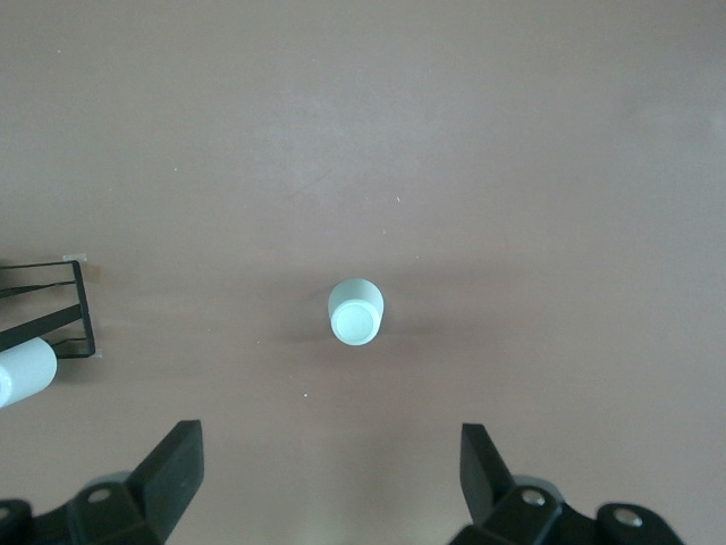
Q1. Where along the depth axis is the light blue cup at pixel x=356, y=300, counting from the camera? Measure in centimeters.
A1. approximately 50.8 centimeters

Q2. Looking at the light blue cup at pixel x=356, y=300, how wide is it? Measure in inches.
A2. approximately 2.5 inches

